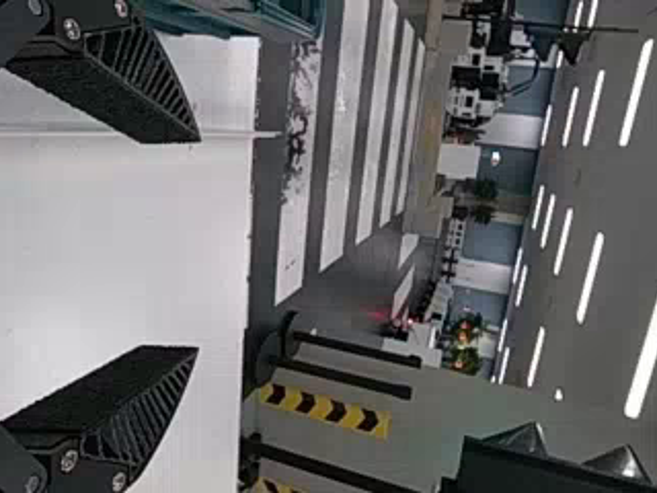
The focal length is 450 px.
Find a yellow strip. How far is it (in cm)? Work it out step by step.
Pixel: (368, 422)
Endpoints: (258, 393), (389, 427)
Span in pixels = sqrt((389 - 258)^2 + (427 - 393)^2) = 135 px
True span ≈ 79.5 cm
Depth = focal length * true span / span in pixels = 450 * 79.5 / 135 = 265.0 cm
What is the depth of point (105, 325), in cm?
43.2
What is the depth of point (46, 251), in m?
0.359
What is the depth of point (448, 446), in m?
2.374
